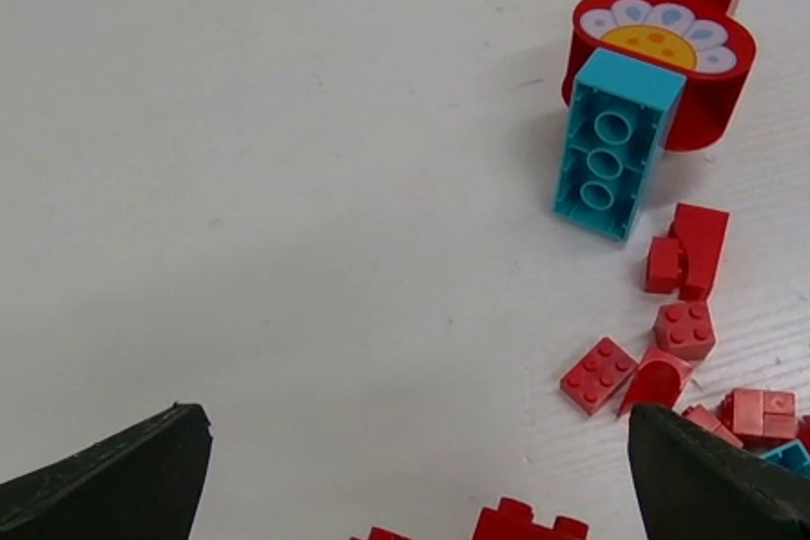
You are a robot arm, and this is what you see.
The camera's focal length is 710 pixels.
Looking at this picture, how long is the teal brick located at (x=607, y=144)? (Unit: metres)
0.066 m.
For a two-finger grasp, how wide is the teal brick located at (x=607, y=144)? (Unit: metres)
0.033 m.
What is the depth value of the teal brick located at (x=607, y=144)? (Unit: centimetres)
24.4 cm.
